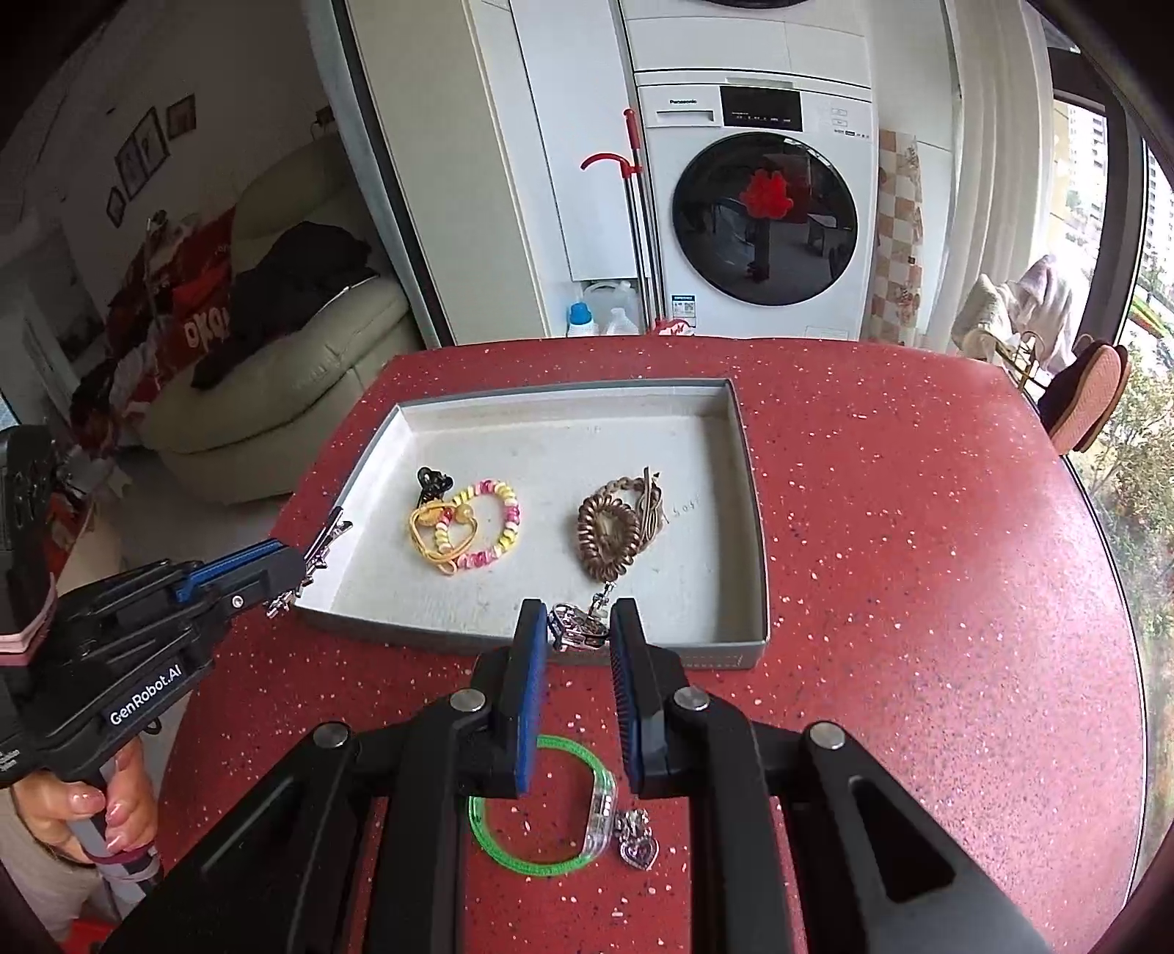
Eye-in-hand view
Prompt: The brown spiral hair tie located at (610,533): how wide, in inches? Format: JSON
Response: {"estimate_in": 1.9}

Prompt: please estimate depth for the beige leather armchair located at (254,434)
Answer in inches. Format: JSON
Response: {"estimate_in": 36.6}

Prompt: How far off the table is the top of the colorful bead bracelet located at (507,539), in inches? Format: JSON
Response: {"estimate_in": 0.6}

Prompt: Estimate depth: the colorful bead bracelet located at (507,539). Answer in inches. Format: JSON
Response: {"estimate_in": 11.3}

